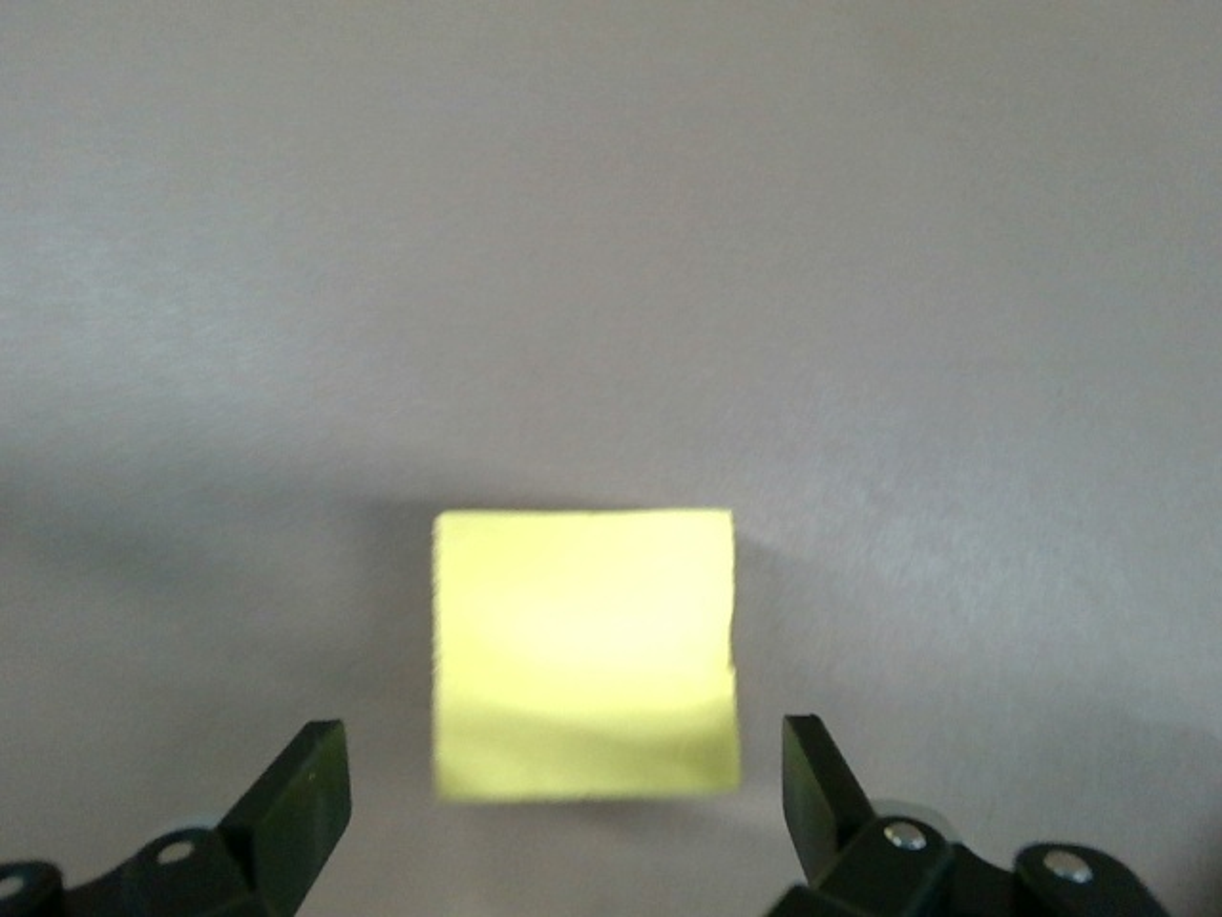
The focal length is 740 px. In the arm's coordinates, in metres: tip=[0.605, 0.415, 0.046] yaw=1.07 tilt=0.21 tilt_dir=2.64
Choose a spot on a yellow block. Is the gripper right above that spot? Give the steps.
Yellow block: at (583, 677)
Where the gripper would land: (567, 730)
Offset right in the image ≈ 0.004 m
Offset up in the image ≈ 0.014 m
Image right, in the arm's axes = (cos(yaw), sin(yaw)) = (cos(1.07), sin(1.07)) = (0.480, 0.877)
Image up, in the arm's axes = (-sin(yaw), cos(yaw)) = (-0.877, 0.480)
Move = offset right · image right + offset up · image up = 0.004 · (0.480, 0.877) + 0.014 · (-0.877, 0.480) = (-0.010, 0.010) m
New position = tip + move = (0.605, 0.415) + (-0.010, 0.010) = (0.595, 0.425) m
Length of the move = √((-0.010)² + 0.010²) = 0.014 m
Lined up (within 0.02 m)? 0.014 < 0.02, so yes
